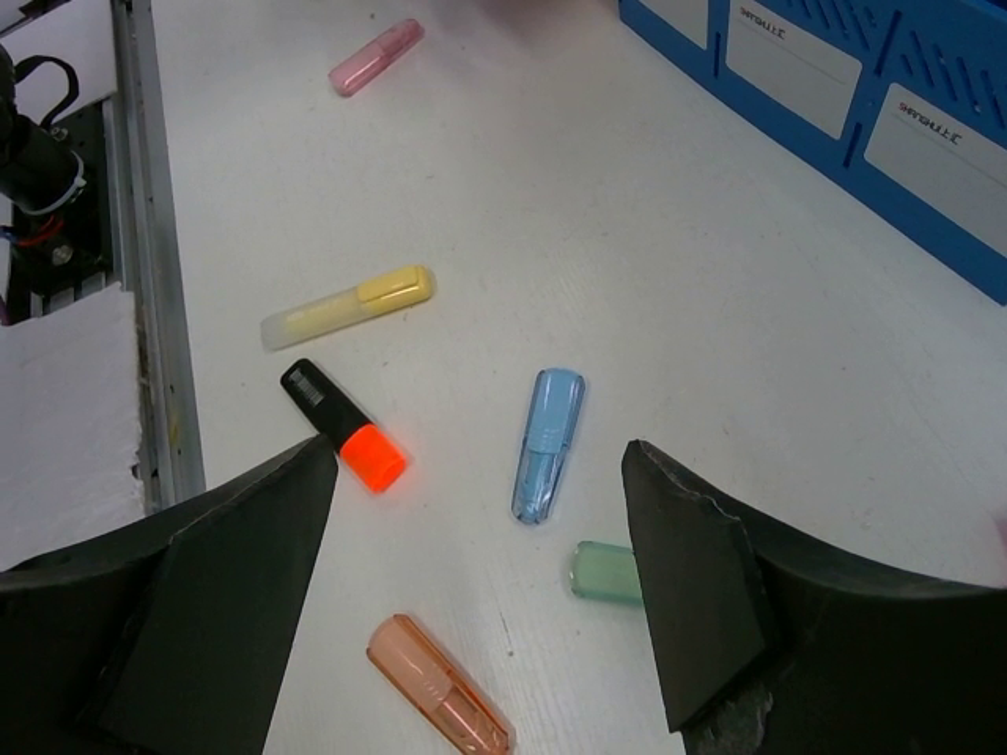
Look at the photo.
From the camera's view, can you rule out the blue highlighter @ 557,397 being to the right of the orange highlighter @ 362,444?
no
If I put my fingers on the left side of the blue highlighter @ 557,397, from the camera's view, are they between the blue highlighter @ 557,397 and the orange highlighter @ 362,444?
yes
